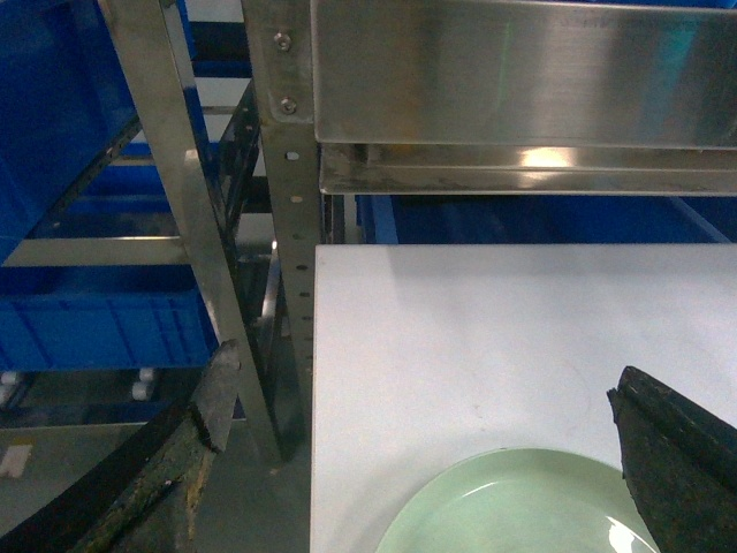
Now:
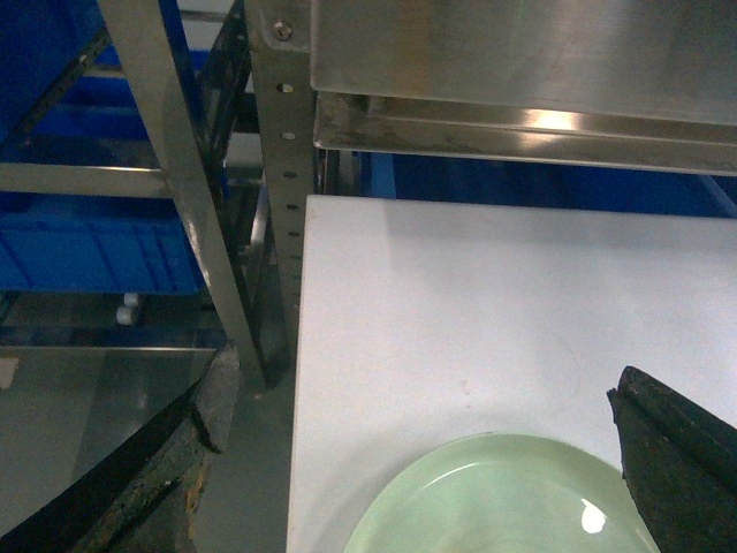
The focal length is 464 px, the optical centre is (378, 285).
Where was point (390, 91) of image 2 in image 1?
[385, 138]
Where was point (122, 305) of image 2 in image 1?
[138, 380]
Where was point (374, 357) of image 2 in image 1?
[387, 387]
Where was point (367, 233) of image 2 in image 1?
[374, 275]
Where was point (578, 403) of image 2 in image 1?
[591, 421]
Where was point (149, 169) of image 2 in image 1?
[169, 237]
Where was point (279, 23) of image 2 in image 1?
[285, 100]
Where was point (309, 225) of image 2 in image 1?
[319, 271]
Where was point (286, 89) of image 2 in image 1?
[293, 156]
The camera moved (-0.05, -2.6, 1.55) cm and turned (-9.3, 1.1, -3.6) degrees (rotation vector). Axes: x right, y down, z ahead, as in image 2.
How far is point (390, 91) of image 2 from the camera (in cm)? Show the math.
In image 1: (385, 138)
Lens distortion: small
Corrected for the turn = (385, 138) rotated by (9.3, -1.1, 3.6) degrees = (389, 50)
Disparity in y = 50 - 91 = -41 px
Pixels from centre = 50 - 285 = -235 px
Depth = (focal length * move down - pixels from centre * move ahead) / disparity = (464 * (-2.6) - (-235) * 1.55) / (-41) = (-1206.4 - (-364.25)) / (-41) = -842.15 / (-41) = 20.5 cm
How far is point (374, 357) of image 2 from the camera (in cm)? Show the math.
In image 1: (387, 387)
Lens distortion: small
Corrected for the turn = (387, 387) rotated by (9.3, -1.1, 3.6) degrees = (374, 310)
Disparity in y = 310 - 357 = -47 px
Pixels from centre = 310 - 285 = 25 px
Depth = (focal length * move down - pixels from centre * move ahead) / disparity = (464 * (-2.6) - 25 * 1.55) / (-47) = (-1206.4 - 38.75) / (-47) = -1245.15 / (-47) = 26.5 cm
